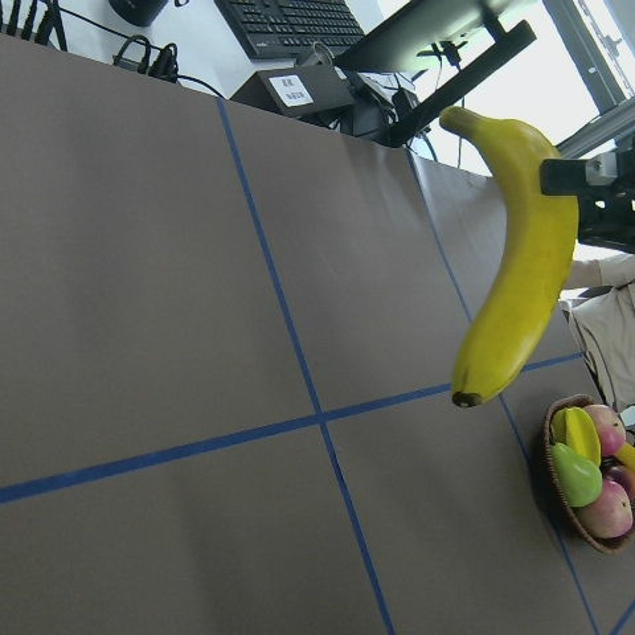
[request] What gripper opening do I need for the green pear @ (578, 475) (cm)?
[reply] roughly 5.7 cm
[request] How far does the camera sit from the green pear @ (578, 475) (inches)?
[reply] roughly 32.6 in
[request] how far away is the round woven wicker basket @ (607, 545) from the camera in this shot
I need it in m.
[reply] roughly 0.863 m
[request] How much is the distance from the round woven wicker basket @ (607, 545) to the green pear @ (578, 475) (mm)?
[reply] roughly 127 mm
